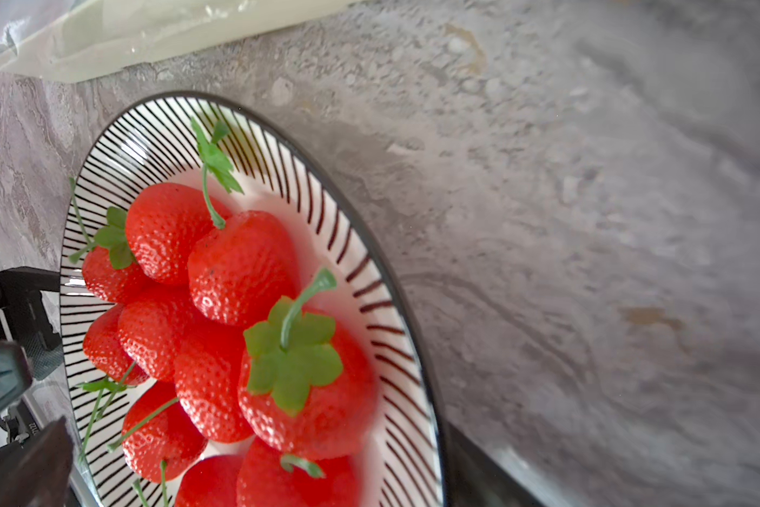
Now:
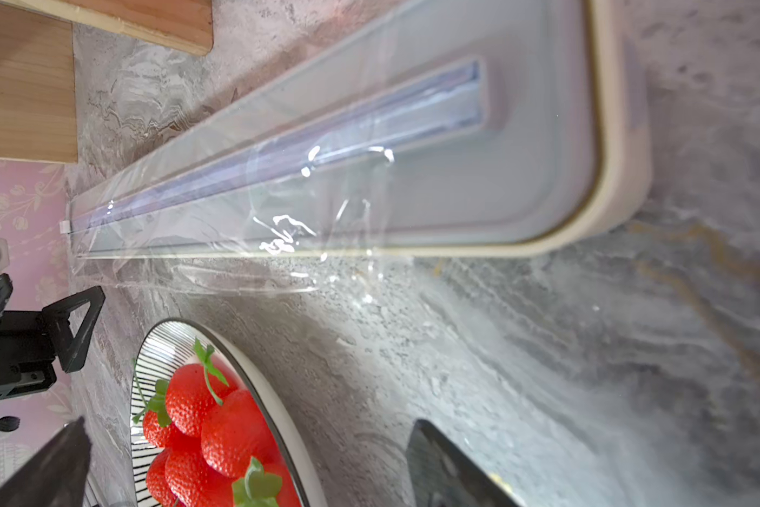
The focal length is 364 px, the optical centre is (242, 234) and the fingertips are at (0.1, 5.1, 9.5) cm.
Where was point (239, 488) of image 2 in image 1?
[259, 335]
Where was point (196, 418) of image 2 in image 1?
[174, 254]
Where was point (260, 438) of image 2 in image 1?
[286, 266]
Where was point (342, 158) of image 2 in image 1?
out of view
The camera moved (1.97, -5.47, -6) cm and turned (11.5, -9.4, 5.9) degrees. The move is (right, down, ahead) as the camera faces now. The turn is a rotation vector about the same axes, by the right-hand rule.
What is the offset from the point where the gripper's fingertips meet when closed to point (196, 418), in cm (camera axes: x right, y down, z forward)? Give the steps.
Same point in image 1: (174, 254)
Lens distortion: small, but non-square pixels can throw off triangulation
Depth by eye ≈ 20.9 cm
Right of the camera ≈ -2.7 cm
Down from the camera ≈ 9.9 cm
Offset = (right, down, depth) − fingertips = (-2.7, 9.9, 20.9) − (0.1, 5.1, 9.5) = (-2.8, 4.8, 11.4) cm
Between the fingers? no
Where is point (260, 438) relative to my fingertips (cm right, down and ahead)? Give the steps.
Same point in image 1: (286, 266)
Lens distortion: small, but non-square pixels can throw off triangulation
Depth by eye ≈ 17.6 cm
Right of the camera ≈ 0.9 cm
Down from the camera ≈ 9.2 cm
Offset = (right, down, depth) − fingertips = (0.9, 9.2, 17.6) − (0.1, 5.1, 9.5) = (0.8, 4.1, 8.1) cm
Between the fingers? no
